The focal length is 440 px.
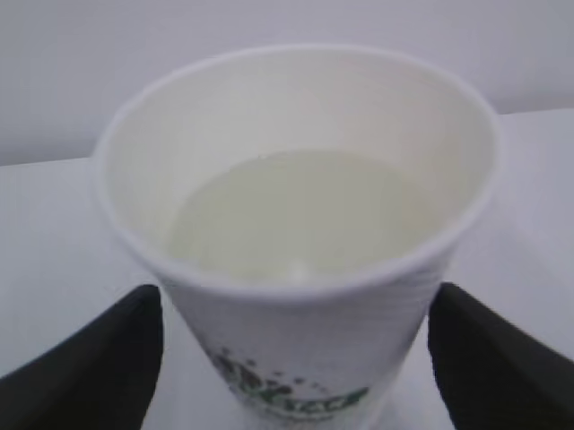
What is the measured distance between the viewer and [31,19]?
244 millimetres

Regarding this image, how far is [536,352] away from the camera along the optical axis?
0.257ft

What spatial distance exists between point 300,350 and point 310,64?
79 mm

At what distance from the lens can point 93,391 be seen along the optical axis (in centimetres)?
7.5

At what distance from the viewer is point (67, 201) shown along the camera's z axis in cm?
26.2

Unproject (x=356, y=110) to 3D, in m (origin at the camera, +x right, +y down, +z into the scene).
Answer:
(0.020, -0.026, 0.129)

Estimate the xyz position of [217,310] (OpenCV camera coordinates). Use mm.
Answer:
(-12, 19, 75)

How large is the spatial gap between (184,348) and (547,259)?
16.9 centimetres

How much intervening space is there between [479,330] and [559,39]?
0.890ft

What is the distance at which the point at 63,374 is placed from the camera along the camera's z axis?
0.238 ft

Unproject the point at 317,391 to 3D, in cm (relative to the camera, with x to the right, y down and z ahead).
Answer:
(0.7, 4.3, 9.9)

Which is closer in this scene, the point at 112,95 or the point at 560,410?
the point at 560,410

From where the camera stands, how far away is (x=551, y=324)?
182 millimetres

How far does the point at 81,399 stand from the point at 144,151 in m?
0.057

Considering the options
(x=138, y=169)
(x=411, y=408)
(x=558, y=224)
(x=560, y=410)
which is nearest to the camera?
(x=560, y=410)

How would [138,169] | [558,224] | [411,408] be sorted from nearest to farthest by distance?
[138,169]
[411,408]
[558,224]

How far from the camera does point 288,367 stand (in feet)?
0.288

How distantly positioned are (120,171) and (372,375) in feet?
0.247

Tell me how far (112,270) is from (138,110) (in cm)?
13.5

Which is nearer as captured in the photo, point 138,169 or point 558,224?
point 138,169

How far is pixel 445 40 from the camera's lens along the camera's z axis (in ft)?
0.904

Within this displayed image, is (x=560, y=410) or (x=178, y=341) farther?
(x=178, y=341)

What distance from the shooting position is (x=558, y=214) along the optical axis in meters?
0.229
